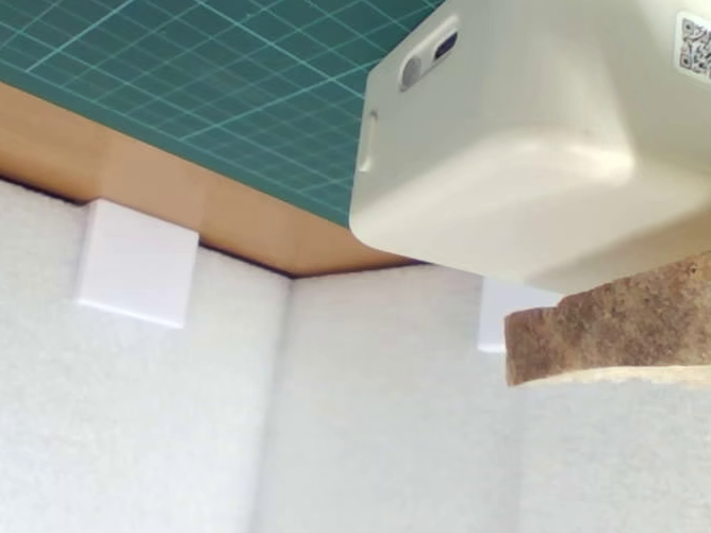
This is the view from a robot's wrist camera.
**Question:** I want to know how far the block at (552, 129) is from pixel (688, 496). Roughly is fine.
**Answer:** 0.24 m.

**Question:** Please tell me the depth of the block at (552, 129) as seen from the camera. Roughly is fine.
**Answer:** 0.20 m.

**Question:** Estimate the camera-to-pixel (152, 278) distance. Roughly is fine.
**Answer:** 0.51 m.

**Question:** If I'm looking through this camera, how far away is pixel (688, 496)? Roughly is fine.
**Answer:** 0.37 m.

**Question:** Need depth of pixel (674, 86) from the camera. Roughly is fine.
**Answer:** 0.21 m.

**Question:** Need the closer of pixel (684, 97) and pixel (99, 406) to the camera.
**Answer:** Pixel (684, 97).

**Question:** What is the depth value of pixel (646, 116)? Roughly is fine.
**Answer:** 0.21 m.

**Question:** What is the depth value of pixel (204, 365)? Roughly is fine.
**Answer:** 0.54 m.

